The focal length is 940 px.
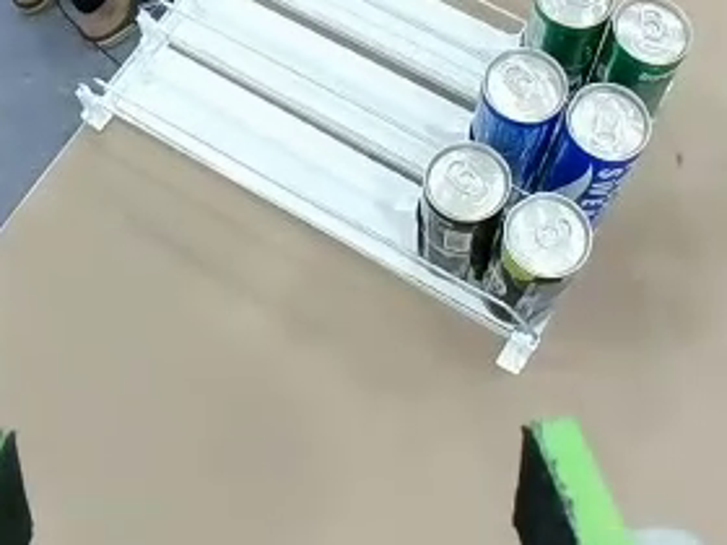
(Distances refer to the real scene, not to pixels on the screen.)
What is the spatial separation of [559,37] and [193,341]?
0.322m

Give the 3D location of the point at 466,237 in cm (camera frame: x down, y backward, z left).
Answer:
(-2.0, -56.4, -6.2)

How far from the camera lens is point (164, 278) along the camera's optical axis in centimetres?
66.0

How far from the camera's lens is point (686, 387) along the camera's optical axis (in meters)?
0.632

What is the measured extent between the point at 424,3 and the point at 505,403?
1.041 feet

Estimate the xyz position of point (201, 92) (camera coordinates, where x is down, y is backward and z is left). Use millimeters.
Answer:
(-137, -696, 123)

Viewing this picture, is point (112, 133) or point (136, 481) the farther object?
point (112, 133)

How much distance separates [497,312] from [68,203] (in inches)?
12.78

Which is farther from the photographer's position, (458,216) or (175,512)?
(175,512)

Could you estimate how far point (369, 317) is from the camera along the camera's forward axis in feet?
2.135

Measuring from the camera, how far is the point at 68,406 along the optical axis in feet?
2.071

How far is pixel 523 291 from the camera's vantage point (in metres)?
0.562

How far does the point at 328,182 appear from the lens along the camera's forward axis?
67.3cm

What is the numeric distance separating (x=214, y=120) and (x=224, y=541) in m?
0.307

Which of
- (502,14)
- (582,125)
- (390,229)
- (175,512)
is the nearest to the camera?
(582,125)

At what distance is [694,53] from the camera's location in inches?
28.07

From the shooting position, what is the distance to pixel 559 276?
0.530 metres

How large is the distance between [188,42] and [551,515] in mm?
641

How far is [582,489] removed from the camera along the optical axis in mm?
126

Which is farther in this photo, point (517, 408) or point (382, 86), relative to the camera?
point (382, 86)

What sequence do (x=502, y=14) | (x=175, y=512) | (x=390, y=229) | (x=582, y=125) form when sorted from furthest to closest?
1. (x=502, y=14)
2. (x=390, y=229)
3. (x=175, y=512)
4. (x=582, y=125)

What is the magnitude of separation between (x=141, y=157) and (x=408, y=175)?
0.662 ft

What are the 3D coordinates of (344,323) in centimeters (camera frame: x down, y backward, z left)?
(3.5, -65.0, 1.3)
